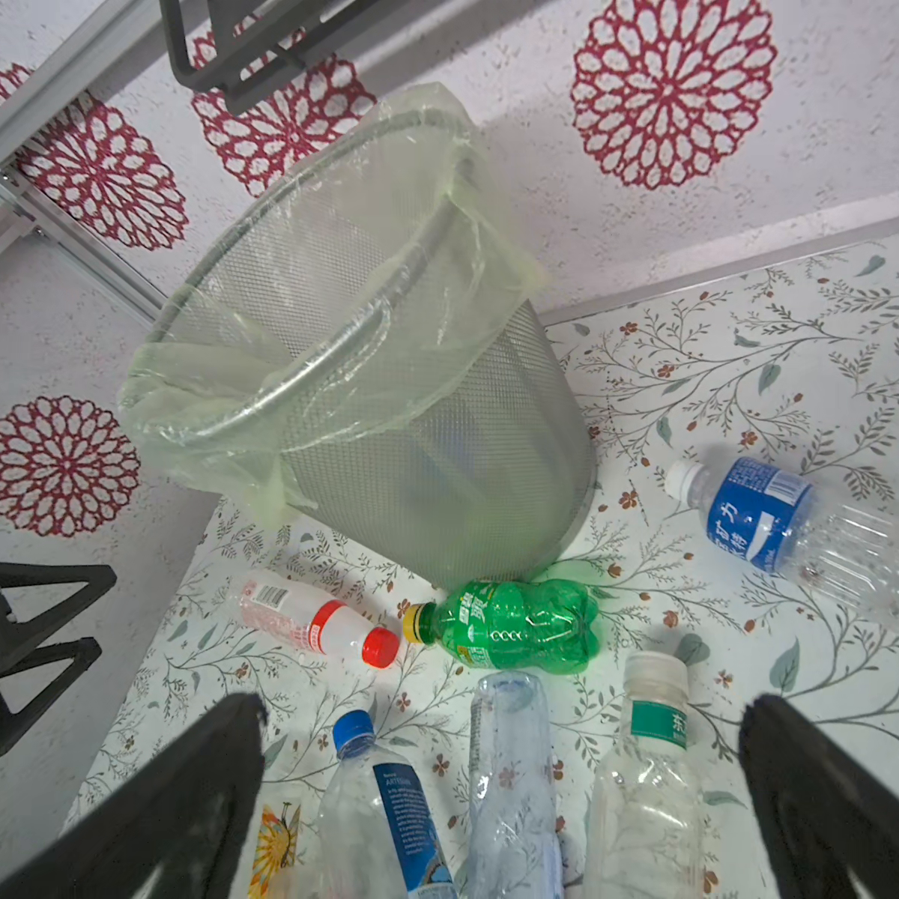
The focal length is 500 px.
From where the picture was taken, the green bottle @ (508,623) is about 372mm away.
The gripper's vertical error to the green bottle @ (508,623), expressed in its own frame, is 191mm down.
